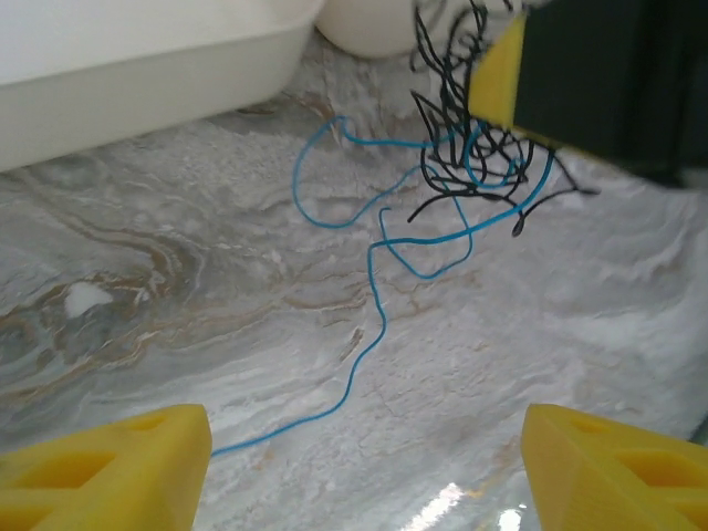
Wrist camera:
Operator: Tell me how far into the scene the spot at (412, 181) sits, measured from the camera. Reply in plain English.
Robot: Around 32.3 centimeters.
Operator: Figure out whether the spot at (165, 173) or the spot at (27, 433) is nearer the camera. Reply in plain English.
Robot: The spot at (27, 433).
Operator: How far from the camera would you say the spot at (524, 355) is? Reply in plain English.
Robot: Around 30.2 centimeters.
Operator: quick q: the spot at (513, 425) under 60 centimeters from the cam?
Robot: yes
Operator: Compute the depth of the spot at (309, 297) in camera coordinates. Reply in plain English.
Robot: Maybe 26.7 centimeters.
Operator: What's the range from the camera to the spot at (221, 230)? Reply in plain English.
Robot: Maybe 26.4 centimeters.
